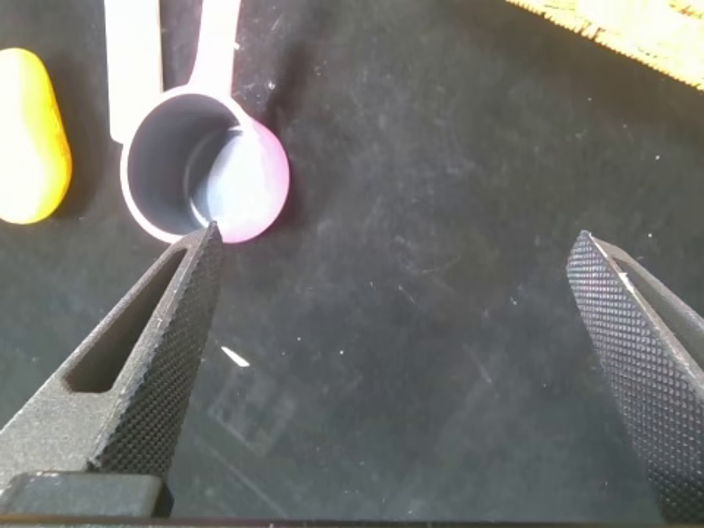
Operator: how far away is the saucepan at [201, 162] from the camera in this shot
A rough figure will do.
Robot: 33 centimeters
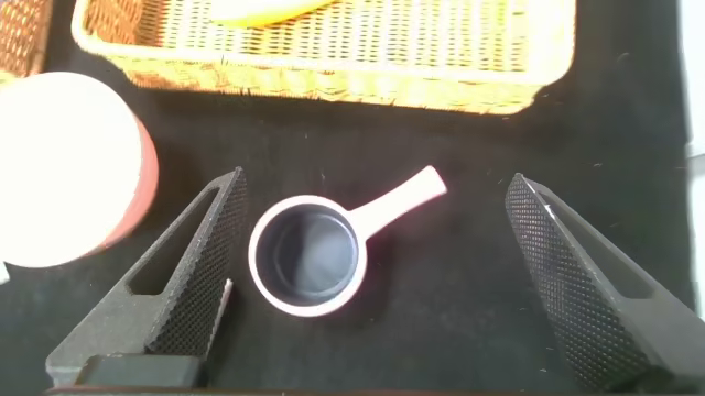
Operator: how far away is the pink saucepan at [314, 251] from the camera in this shot
A rough figure will do.
Robot: 32 centimeters
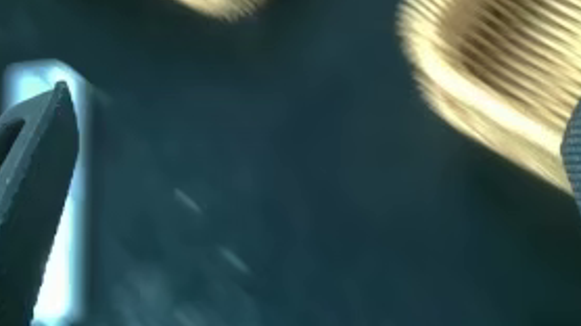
Operator: how far away is point [462, 128] from the camera in this shot
A rough figure will do.
Robot: 30 centimeters
